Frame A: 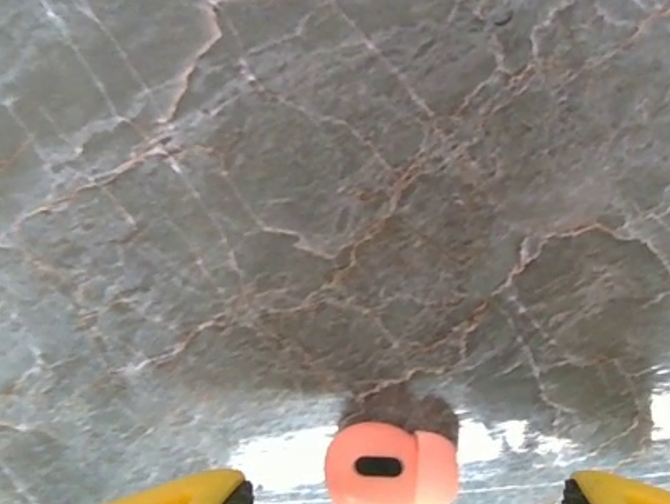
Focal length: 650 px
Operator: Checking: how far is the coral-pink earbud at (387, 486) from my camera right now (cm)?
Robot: 10.0 cm
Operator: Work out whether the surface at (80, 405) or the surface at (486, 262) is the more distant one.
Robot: The surface at (80, 405)
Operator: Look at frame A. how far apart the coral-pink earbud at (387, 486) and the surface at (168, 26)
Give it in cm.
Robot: 7.7 cm
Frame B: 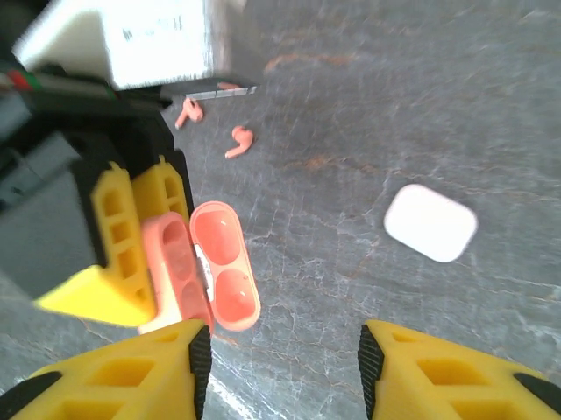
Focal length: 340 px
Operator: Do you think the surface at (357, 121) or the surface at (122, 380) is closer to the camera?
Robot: The surface at (122, 380)
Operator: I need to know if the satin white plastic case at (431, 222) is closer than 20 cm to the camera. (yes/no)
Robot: No
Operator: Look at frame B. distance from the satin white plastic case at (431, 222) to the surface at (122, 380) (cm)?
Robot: 22.3 cm
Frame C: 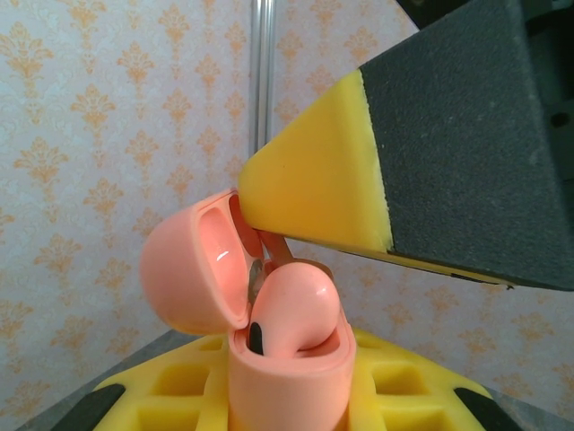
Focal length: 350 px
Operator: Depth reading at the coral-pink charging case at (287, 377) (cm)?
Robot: 4.9 cm
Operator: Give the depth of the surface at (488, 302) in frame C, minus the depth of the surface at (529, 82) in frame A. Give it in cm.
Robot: 51.0 cm
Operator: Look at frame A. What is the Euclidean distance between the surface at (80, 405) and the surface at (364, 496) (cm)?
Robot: 5.5 cm
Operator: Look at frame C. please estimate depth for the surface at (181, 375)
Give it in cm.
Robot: 6.8 cm
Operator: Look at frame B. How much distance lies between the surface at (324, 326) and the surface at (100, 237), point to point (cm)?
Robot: 19.6 cm
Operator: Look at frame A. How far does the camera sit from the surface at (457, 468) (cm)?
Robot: 10.5 cm
